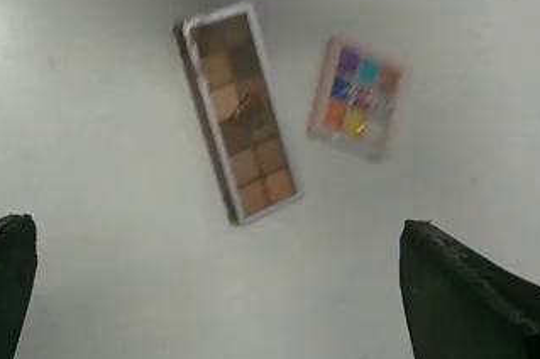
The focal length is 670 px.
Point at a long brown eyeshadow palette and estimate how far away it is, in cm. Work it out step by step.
Pixel: (222, 41)
Opposite edges: (212, 12), (269, 212)
Size in the image = √((269 − 212)² + (212 − 12)²) = 208 px
Actual size ≈ 13.0 cm
Depth = focal length × actual size ÷ size in the image = 670 × 13.0 ÷ 208 = 41.9 cm
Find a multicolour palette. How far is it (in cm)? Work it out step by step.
Pixel: (354, 112)
Opposite edges: (345, 149), (368, 51)
Size in the image = √((368 − 345)² + (149 − 51)²) = 101 px
Actual size ≈ 7.0 cm
Depth = focal length × actual size ÷ size in the image = 670 × 7.0 ÷ 101 = 46.4 cm
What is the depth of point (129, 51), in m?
0.379
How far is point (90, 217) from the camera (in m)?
0.371
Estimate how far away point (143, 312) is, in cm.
39.0
